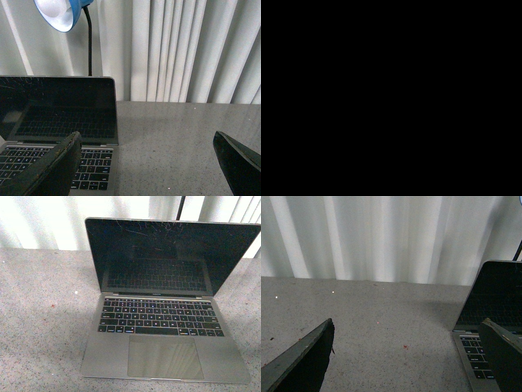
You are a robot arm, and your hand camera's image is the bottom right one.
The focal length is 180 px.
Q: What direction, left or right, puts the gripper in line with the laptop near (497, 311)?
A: Right.
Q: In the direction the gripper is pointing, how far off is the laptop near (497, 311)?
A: 236 millimetres.
